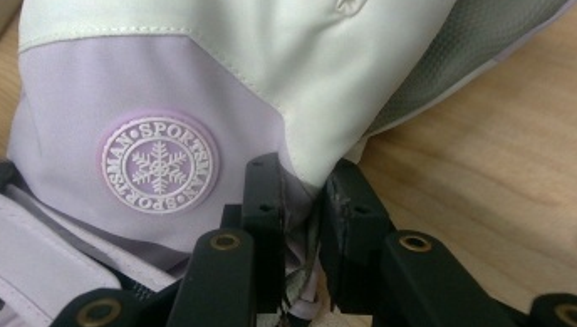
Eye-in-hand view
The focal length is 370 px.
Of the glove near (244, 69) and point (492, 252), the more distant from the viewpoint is point (492, 252).
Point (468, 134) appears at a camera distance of 136 mm.
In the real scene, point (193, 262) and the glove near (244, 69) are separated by 46 mm, point to point.
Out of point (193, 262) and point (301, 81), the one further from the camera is point (301, 81).
